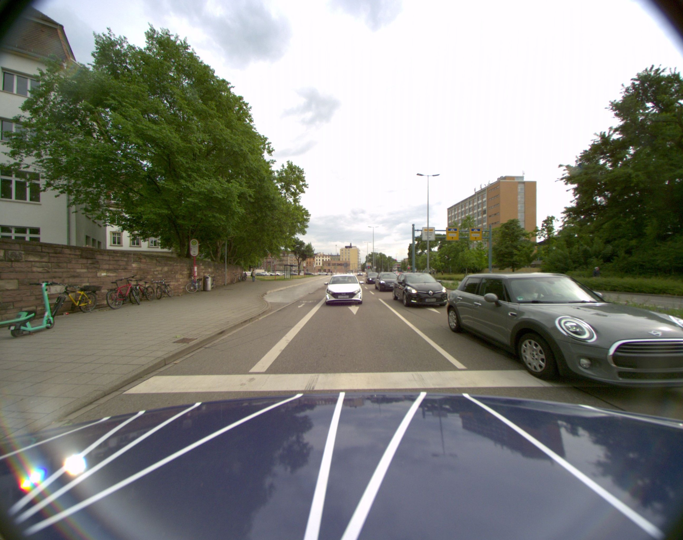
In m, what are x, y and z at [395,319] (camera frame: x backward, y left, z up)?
(-8.05, -1.77, -1.57)

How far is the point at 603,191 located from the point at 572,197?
531 cm

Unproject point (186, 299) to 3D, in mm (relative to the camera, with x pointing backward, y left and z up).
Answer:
(-13183, 8573, -1466)

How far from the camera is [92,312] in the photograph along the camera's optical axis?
8.25 meters

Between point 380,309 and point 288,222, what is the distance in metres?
14.6

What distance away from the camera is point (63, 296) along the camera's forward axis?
7.45 metres

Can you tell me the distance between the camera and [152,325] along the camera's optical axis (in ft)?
23.0

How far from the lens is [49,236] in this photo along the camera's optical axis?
15.6 metres

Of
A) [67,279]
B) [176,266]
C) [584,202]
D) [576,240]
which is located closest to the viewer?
[67,279]

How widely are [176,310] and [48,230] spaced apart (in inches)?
566

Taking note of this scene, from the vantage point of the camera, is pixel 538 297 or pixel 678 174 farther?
pixel 678 174

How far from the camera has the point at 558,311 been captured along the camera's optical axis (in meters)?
3.71

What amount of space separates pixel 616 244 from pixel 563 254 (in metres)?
6.99

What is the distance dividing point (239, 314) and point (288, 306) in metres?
3.31

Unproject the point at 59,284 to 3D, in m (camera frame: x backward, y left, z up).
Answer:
(-7.61, 8.97, -0.36)

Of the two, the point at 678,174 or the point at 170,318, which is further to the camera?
the point at 678,174

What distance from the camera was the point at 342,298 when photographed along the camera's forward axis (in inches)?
450

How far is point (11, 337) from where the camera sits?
18.3ft

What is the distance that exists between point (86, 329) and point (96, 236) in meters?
21.1

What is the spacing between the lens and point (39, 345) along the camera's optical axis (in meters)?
5.10

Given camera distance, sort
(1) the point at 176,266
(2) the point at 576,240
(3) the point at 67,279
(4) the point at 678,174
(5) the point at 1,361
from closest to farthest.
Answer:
(5) the point at 1,361, (3) the point at 67,279, (1) the point at 176,266, (4) the point at 678,174, (2) the point at 576,240

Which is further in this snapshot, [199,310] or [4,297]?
[199,310]

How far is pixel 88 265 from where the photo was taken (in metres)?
8.57
